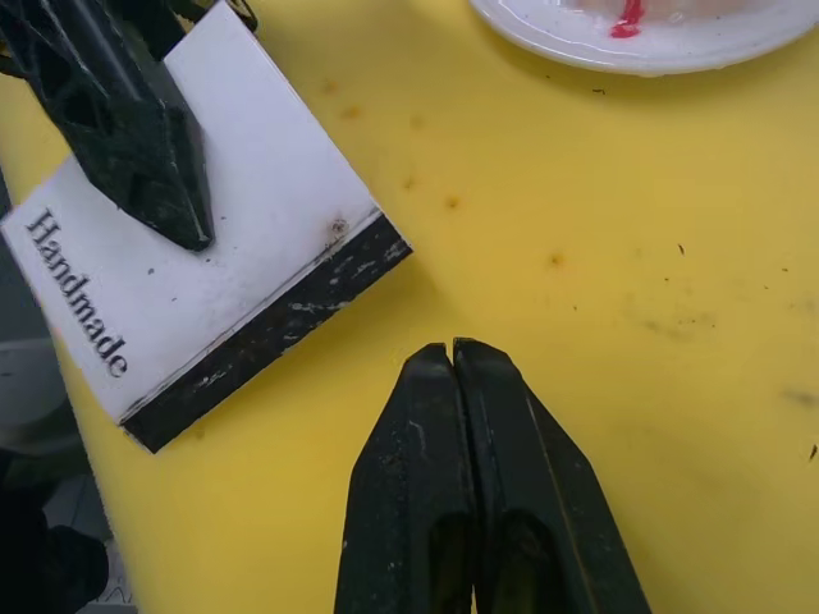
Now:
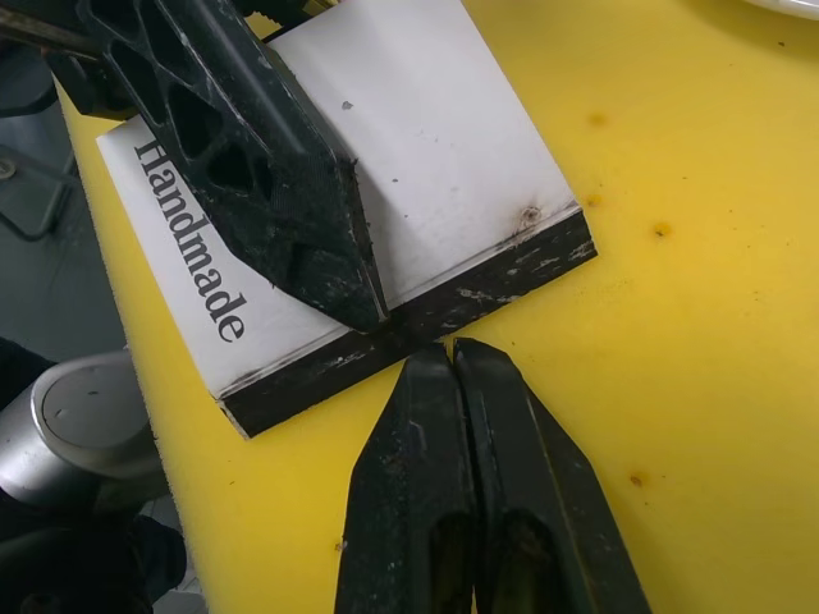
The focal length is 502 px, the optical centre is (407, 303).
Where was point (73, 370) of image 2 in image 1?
out of view
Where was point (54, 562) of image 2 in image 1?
out of view
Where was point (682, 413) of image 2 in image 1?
[456, 324]
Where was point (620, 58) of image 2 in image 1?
[443, 75]
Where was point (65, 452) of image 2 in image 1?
out of view
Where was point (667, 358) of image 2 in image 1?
[450, 287]
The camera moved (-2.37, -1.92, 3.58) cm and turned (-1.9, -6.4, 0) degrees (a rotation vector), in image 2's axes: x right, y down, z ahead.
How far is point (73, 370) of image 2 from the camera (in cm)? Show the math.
In image 1: out of view, so can't triangulate
Depth by eye ≈ 29.4 cm
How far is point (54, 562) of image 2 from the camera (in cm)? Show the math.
In image 1: out of view, so can't triangulate
Depth by eye ≈ 24.0 cm
